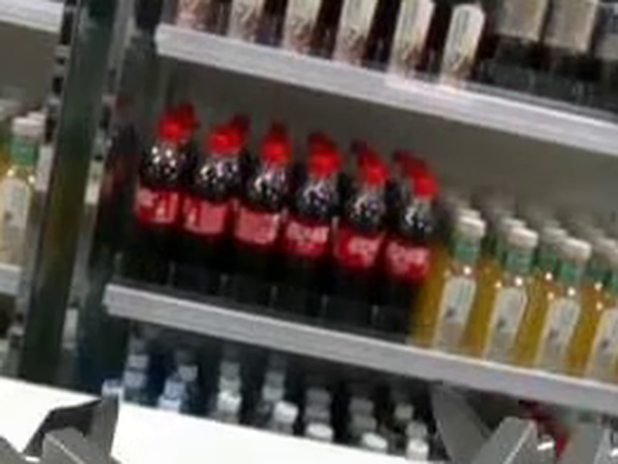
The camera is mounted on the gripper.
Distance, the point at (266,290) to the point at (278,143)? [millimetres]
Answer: 206 mm.
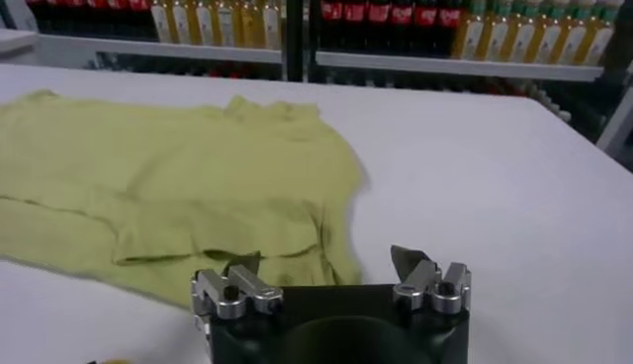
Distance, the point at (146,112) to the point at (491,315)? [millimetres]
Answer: 501 mm.
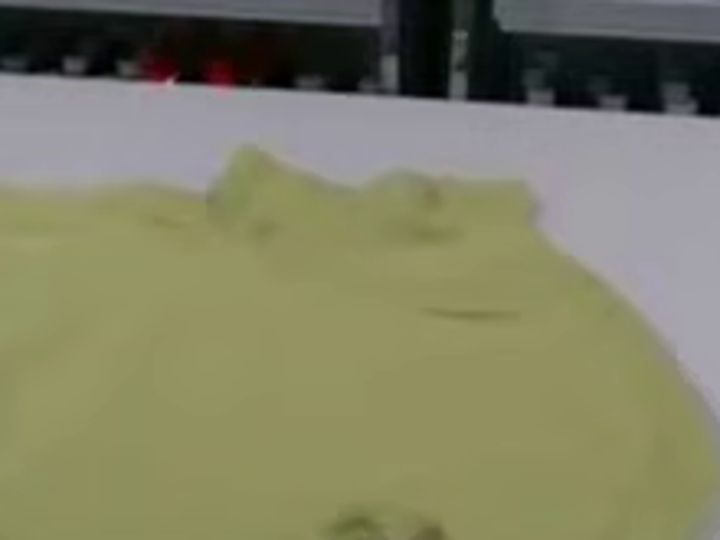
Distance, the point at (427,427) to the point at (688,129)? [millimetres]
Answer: 285 mm.
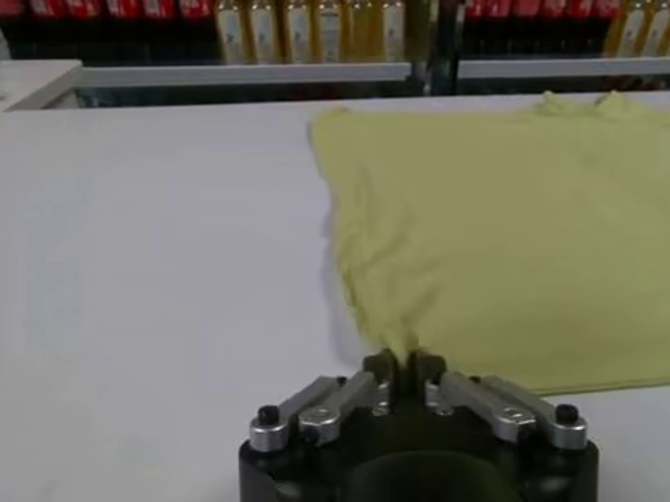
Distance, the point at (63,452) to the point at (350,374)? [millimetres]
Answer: 134 mm.
